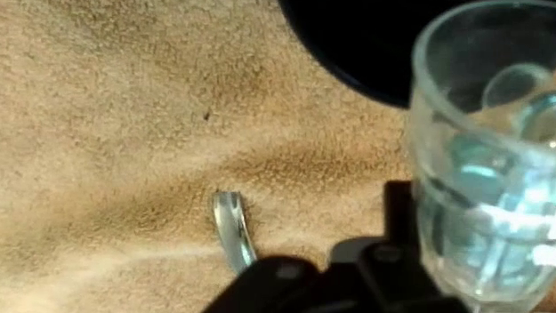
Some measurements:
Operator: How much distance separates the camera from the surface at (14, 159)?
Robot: That's 36.1 centimeters.
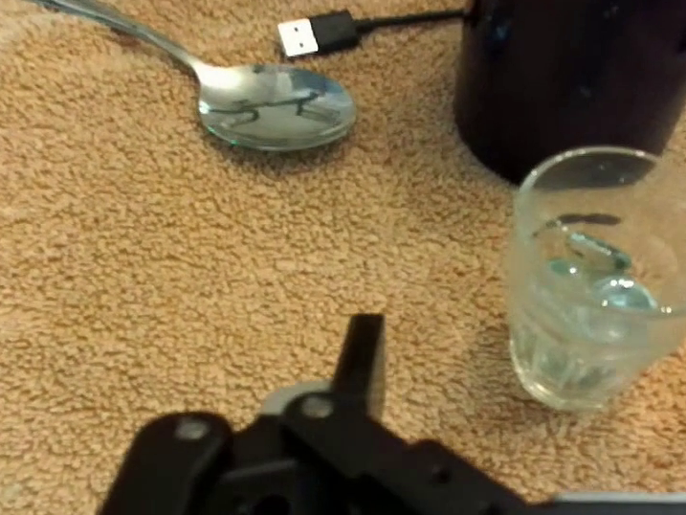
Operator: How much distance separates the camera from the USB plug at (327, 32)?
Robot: That's 27.5 centimeters.
